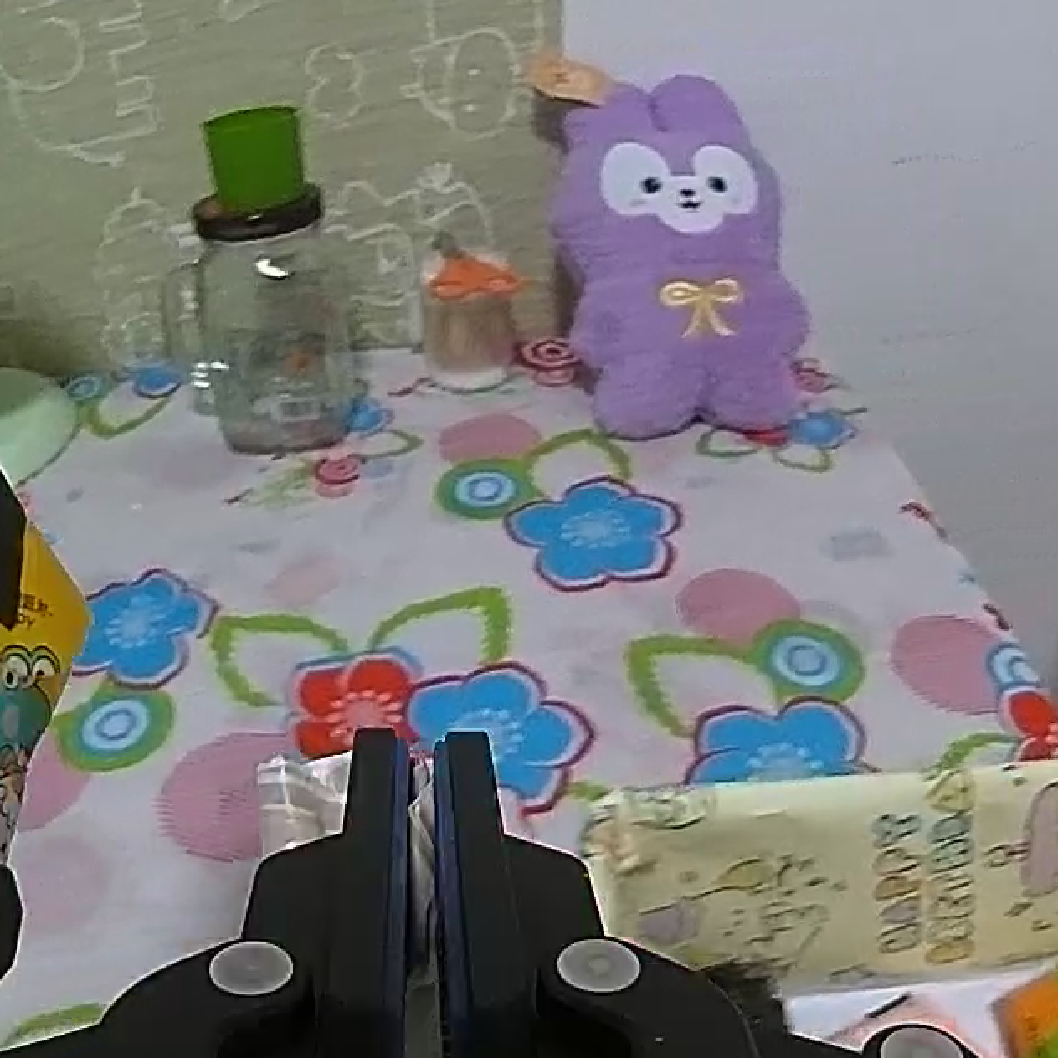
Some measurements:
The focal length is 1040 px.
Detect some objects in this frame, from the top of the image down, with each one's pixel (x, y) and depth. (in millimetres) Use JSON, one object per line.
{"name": "purple plush toy", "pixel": [667, 211], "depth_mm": 545}
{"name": "glass jar", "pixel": [272, 352], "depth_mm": 547}

